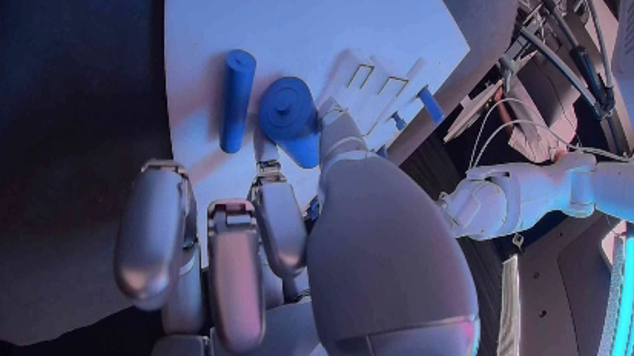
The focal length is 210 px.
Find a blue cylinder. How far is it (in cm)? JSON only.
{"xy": [240, 66], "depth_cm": 8.1}
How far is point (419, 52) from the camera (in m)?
0.184
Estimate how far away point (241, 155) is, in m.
0.151
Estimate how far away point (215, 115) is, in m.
0.108
